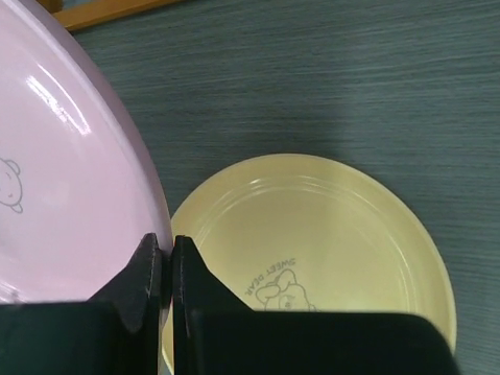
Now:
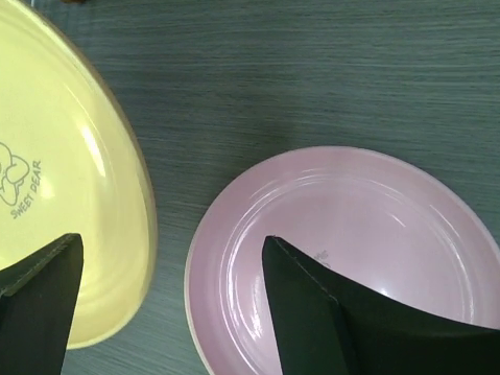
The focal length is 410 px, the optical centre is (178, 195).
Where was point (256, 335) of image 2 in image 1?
hidden
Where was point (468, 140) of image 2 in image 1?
[407, 134]
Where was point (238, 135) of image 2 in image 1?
[198, 148]
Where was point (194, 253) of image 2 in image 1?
hidden
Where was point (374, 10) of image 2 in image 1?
[312, 23]
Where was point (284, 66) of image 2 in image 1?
[236, 80]
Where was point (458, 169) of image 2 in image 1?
[401, 163]
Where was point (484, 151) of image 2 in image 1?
[423, 144]
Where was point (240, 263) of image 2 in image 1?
hidden
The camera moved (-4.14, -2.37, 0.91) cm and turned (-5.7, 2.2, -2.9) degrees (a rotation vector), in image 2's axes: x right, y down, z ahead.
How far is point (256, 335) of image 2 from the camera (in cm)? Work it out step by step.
In image 1: hidden, so can't triangulate
Estimated depth: about 29.9 cm
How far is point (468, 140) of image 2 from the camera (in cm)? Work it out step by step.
In image 1: (407, 134)
Lens distortion: small
Without the rotation = (407, 134) rotated by (5.7, -2.2, 2.9) degrees = (395, 105)
Shift in x = 395 - 468 = -73 px
Pixels from centre = 395 - 178 = 217 px
Depth = (focal length * move right - pixels from centre * move ahead) / shift = (410 * (-4.14) - 217 * 0.91) / (-73) = (-1697.4 - 197.47) / (-73) = -1894.87 / (-73) = 26.0 cm
